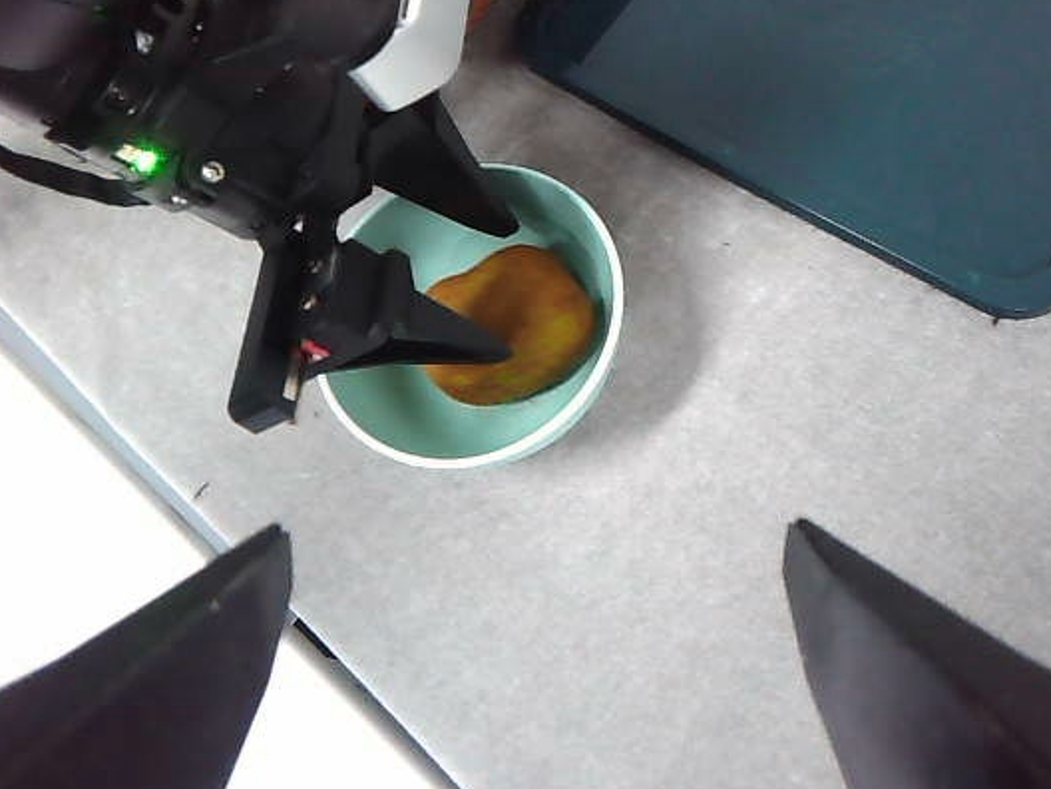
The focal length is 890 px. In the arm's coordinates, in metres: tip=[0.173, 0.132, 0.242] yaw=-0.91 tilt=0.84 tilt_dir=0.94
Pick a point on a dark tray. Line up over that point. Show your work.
Dark tray: pixel (916, 60)
Where the gripper would land: (716, 670)
Gap right in the picture ≈ 0.102 m
Gap up in the picture ≈ 0.236 m
Picture right, in the arm's axes = (cos(yaw), sin(yaw)) = (cos(-0.91), sin(-0.91)) = (0.614, -0.790)
Picture up, in the arm's axes = (-sin(yaw), cos(yaw)) = (0.790, 0.614)
Move = gap right * picture right + gap up * picture up = 0.102 * (0.614, -0.790) + 0.236 * (0.790, 0.614) = (0.249, 0.064) m
Goal = tip + move = (0.173, 0.132) + (0.249, 0.064) = (0.422, 0.196) m
Distance to move = sqrt(0.249^2 + 0.064^2) = 0.257 m
Lined up already (within 0.02 m)? 0.257 >= 0.02, so no
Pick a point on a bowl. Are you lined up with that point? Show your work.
Bowl: pixel (391, 407)
Where the gripper would land: (716, 670)
Gap right in the picture ≈ -0.114 m
Gap up in the picture ≈ 0.095 m
Picture right, in the arm's axes = (cos(yaw), sin(yaw)) = (cos(-0.91), sin(-0.91)) = (0.614, -0.790)
Picture up, in the arm's axes = (-sin(yaw), cos(yaw)) = (0.790, 0.614)
Move = gap right * picture right + gap up * picture up = -0.114 * (0.614, -0.790) + 0.095 * (0.790, 0.614) = (0.005, 0.148) m
Goal = tip + move = (0.173, 0.132) + (0.005, 0.148) = (0.178, 0.280) m
Distance to move = sqrt(0.005^2 + 0.148^2) = 0.148 m
Lined up (within 0.02 m)? 0.148 >= 0.02, so no
